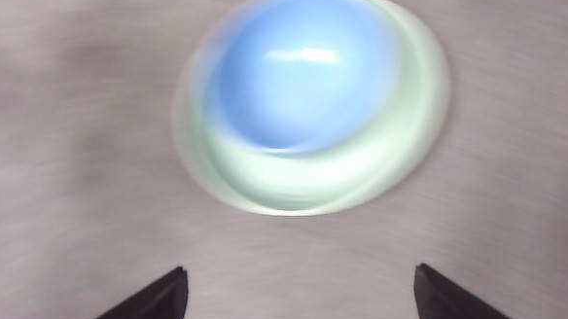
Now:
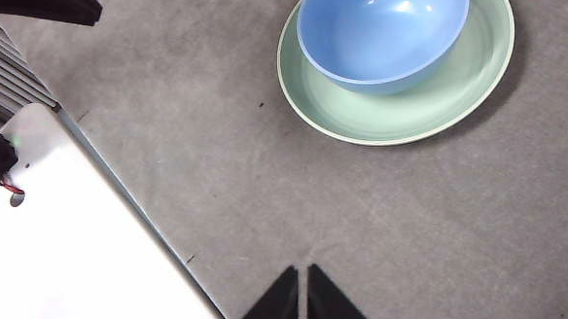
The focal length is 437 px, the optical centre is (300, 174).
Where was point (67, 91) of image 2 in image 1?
out of view
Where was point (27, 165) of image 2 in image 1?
out of view
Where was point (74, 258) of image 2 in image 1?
out of view
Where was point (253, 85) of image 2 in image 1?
[44, 144]
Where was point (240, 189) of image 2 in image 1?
[54, 252]
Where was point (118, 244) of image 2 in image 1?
out of view
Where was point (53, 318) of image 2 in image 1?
out of view
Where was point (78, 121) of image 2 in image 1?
out of view
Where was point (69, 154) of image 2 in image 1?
out of view
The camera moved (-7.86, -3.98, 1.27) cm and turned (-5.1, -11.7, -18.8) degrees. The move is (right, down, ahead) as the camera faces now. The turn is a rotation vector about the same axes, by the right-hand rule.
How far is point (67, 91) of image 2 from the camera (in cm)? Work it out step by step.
Match in image 1: out of view, so can't triangulate
Depth by eye ≈ 50.3 cm
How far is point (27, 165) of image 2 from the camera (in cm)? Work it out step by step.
Match in image 1: out of view, so can't triangulate
Depth by eye ≈ 48.0 cm
